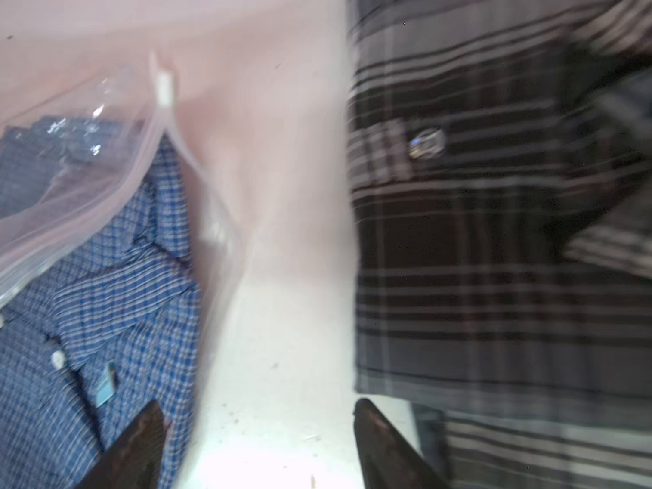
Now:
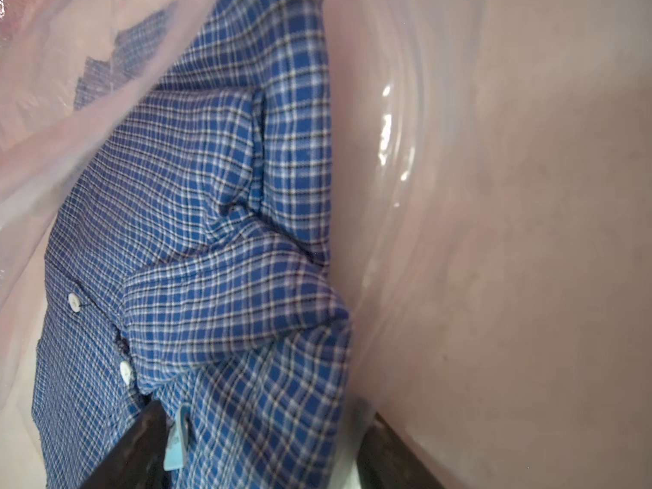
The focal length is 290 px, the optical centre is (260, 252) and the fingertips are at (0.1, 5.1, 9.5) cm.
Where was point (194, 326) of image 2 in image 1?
[117, 308]
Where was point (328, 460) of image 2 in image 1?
[194, 351]
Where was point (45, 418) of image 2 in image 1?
out of view
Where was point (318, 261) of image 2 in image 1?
[185, 264]
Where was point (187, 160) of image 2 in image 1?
[109, 219]
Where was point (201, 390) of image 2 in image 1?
[122, 347]
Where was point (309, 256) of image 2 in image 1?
[181, 262]
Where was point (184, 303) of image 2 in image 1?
[109, 298]
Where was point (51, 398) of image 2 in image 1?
out of view
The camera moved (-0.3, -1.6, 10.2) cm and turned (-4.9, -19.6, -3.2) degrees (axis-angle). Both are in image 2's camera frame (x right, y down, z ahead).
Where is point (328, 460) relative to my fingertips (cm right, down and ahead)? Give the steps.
Match in image 1: (194, 351)
Lens distortion: small
Corrected for the turn = (194, 351) rotated by (4.9, 19.6, 3.2) degrees = (290, 321)
Shift in y = 321 - 460 = -139 px
Pixels from centre = 321 - 252 = 69 px
Depth = (focal length * move down - pixels from centre * move ahead) / shift = (290 * (-1.6) - 69 * 10.2) / (-139) = (-464 - 703.8) / (-139) = -1167.8 / (-139) = 8.4 cm
Right of the camera ≈ 2.0 cm
Down from the camera ≈ 5.7 cm
From the fingertips = (right, down, depth) - fingertips = (2.0, 5.7, 8.4) - (0.1, 5.1, 9.5) = (1.9, 0.6, -1.1) cm
Is that point where the fingertips would close? yes
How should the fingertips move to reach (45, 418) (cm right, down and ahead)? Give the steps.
Match in image 1: out of view, so can't triangulate
Depth ≈ 25.0 cm
Right of the camera ≈ -18.6 cm
Down from the camera ≈ 13.4 cm
From the fingertips = (right, down, depth) - fingertips = (-18.6, 13.4, 25.0) - (0.1, 5.1, 9.5) = (-18.7, 8.3, 15.5) cm
Is that point where the fingertips would close? no
